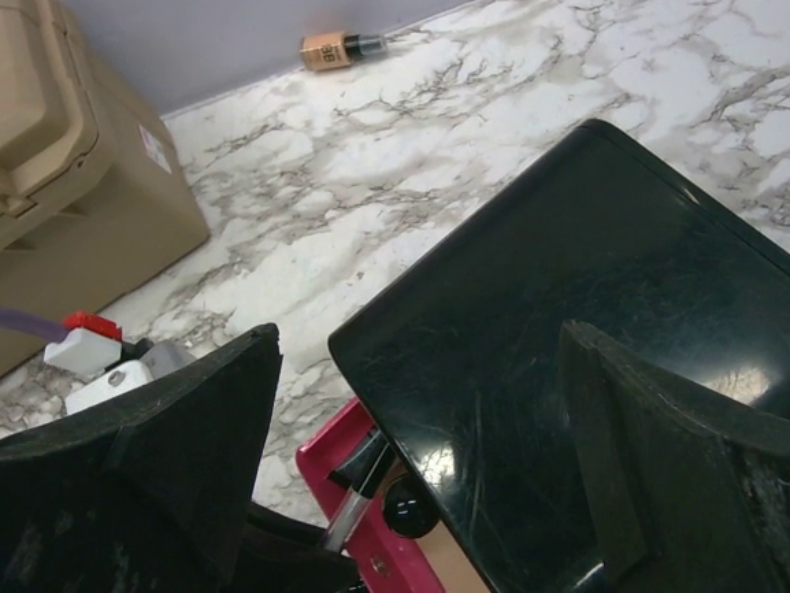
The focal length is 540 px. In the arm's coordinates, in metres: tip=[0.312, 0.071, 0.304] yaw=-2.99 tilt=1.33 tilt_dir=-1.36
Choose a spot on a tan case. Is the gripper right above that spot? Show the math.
Tan case: pixel (99, 210)
Where the gripper would land: (494, 411)
Offset right in the image ≈ -0.342 m
Offset up in the image ≈ 0.201 m
Image right, in the arm's axes = (cos(yaw), sin(yaw)) = (cos(-2.99), sin(-2.99)) = (-0.989, -0.151)
Image up, in the arm's axes = (-sin(yaw), cos(yaw)) = (0.151, -0.989)
Move = offset right × image right + offset up × image up = -0.342 × (-0.989, -0.151) + 0.201 × (0.151, -0.989) = (0.369, -0.147) m
Target = tip + move = (0.312, 0.071) + (0.369, -0.147) = (0.681, -0.076) m
Length of the move = √(0.369² + (-0.147)²) = 0.397 m
Lined up (within 0.02 m)? 0.397 ≥ 0.02, so no
